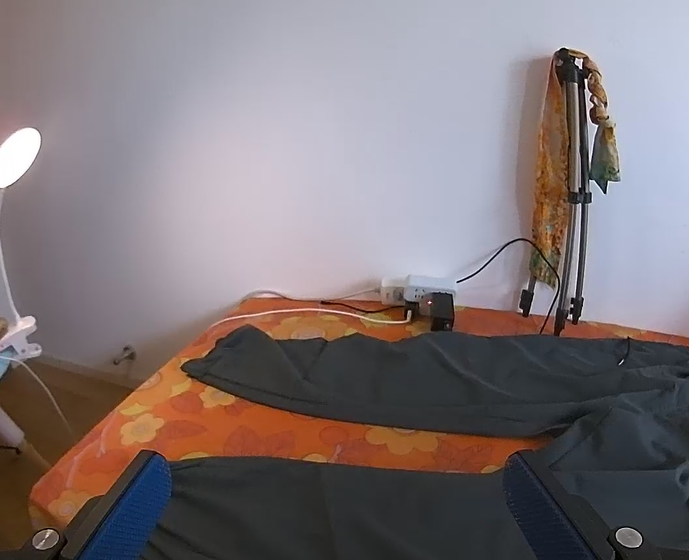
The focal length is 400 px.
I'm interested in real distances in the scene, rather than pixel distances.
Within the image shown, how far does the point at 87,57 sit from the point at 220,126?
0.482 meters

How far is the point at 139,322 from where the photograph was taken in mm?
964

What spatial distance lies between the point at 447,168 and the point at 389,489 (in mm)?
524

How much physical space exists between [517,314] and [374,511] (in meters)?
0.514

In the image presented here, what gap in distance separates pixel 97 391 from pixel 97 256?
434mm

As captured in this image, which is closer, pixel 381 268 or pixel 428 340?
pixel 428 340

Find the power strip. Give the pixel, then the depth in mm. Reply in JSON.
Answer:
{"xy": [416, 288], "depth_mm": 657}

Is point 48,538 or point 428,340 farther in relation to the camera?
point 428,340

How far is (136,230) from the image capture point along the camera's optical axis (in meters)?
0.864

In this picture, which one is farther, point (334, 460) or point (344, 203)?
point (344, 203)

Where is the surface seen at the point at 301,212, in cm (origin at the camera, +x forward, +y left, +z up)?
(74.7, 8.0, 12.9)

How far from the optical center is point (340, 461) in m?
0.362

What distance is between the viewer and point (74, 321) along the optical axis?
105.7 cm

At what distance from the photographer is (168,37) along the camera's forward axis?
0.682 meters

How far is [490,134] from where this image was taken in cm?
60.9

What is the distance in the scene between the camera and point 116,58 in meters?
0.725

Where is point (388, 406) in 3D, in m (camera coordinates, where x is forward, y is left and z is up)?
(0.435, -0.051, -0.143)

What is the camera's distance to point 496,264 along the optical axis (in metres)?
0.680

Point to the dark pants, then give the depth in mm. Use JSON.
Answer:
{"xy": [410, 386], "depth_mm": 469}

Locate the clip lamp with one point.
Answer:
[14, 158]
